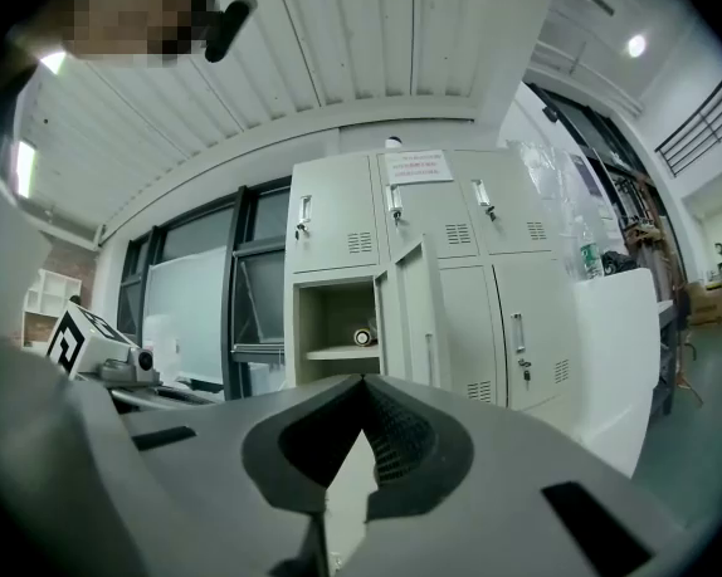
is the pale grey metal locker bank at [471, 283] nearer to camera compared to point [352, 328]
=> Yes
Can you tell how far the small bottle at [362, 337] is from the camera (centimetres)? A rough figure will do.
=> 62
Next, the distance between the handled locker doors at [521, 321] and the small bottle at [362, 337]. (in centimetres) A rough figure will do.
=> 48
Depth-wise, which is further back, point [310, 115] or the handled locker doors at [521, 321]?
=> point [310, 115]
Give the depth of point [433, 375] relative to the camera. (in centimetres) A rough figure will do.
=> 27
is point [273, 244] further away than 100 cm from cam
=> Yes
